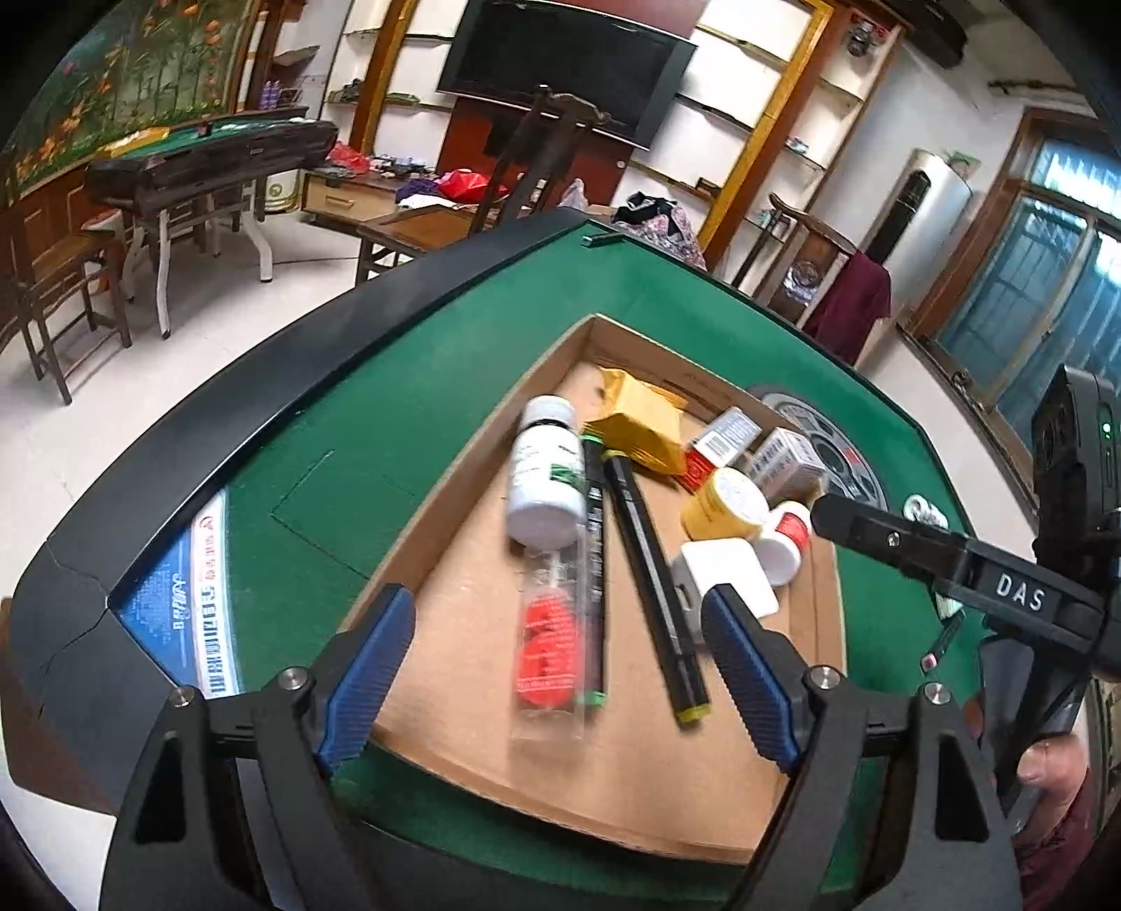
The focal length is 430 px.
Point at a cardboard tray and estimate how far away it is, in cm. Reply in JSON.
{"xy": [648, 785], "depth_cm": 13.5}
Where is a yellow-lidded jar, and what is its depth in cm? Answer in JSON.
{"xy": [729, 507], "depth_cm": 20.9}
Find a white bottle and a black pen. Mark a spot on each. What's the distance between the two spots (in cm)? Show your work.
White bottle: at (546, 460), depth ≈ 18.8 cm
Black pen: at (663, 612), depth ≈ 17.9 cm
Offset in the image plane ≈ 8.4 cm
Depth offset = 18.8 - 17.9 = 0.9 cm
Distance = sqrt(offset in the image plane^2 + depth offset^2) = sqrt(8.4^2 + 0.9^2) = 8.4 cm
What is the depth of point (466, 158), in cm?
195.8
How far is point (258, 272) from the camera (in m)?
1.481
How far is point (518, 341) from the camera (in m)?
0.316
